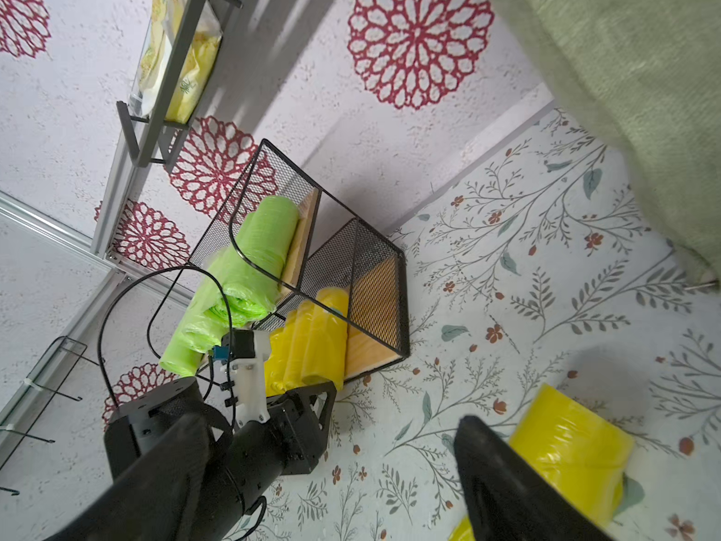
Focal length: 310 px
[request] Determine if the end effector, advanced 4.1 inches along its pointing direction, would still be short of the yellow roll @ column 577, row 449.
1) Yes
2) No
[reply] 2
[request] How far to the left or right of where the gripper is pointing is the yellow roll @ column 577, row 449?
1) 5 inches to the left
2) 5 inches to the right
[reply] 2
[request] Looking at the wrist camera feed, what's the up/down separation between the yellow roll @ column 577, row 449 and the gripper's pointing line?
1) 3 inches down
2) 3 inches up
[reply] 1
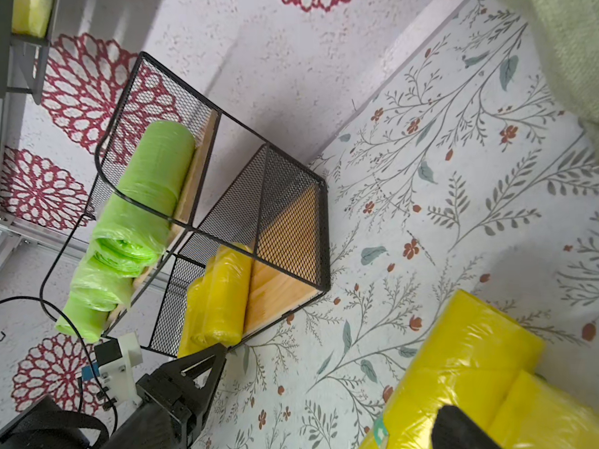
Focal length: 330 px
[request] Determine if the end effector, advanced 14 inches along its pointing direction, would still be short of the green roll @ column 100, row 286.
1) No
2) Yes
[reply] 1
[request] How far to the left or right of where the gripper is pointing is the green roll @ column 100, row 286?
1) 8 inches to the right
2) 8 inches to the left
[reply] 2
